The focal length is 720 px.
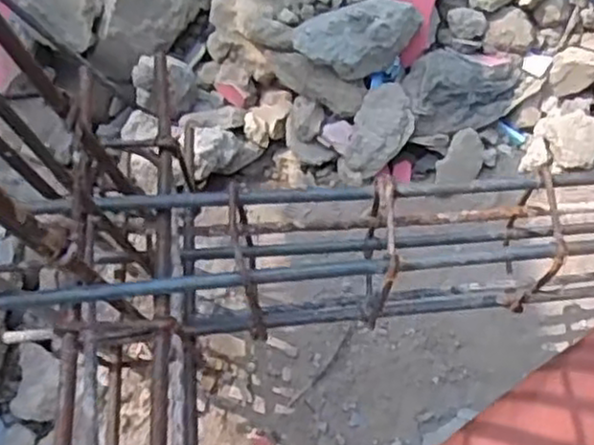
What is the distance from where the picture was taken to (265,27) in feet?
2.480

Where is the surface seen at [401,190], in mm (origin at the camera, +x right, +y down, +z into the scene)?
(71, -22, 477)

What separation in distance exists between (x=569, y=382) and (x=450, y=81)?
456 mm

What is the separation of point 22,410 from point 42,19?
0.393 meters

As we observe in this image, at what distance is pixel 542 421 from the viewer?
13.67 inches

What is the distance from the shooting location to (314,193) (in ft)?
1.541

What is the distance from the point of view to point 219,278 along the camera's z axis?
1.465ft

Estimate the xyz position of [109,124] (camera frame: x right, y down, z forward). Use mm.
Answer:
(-216, -116, 870)

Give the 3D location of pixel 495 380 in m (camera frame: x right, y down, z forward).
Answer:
(0.189, 0.148, 0.672)

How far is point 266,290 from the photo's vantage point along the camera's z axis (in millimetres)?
726

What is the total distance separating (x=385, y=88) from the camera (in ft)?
2.465

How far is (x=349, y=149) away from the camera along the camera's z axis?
0.746 meters

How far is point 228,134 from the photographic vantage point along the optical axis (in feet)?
2.485

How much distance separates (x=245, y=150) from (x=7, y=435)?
0.357m

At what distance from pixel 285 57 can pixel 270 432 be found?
37.5 centimetres

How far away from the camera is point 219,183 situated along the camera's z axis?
0.774m

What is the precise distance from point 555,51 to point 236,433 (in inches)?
20.43
